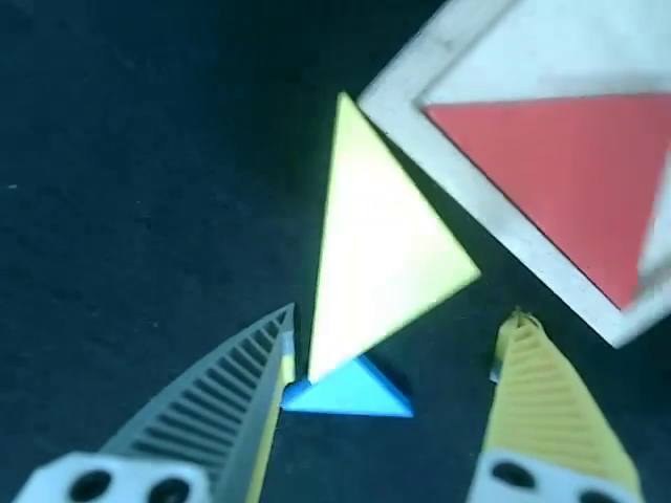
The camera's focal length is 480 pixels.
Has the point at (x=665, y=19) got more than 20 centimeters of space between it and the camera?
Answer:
No.
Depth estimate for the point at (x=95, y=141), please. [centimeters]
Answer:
About 12.7 centimeters.
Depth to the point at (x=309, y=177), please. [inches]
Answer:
About 5.3 inches.
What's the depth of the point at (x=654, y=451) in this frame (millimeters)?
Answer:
About 187 millimeters.
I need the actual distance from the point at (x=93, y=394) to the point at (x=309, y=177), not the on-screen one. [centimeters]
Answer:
About 11.0 centimeters.
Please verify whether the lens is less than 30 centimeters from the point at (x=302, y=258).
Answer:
Yes.
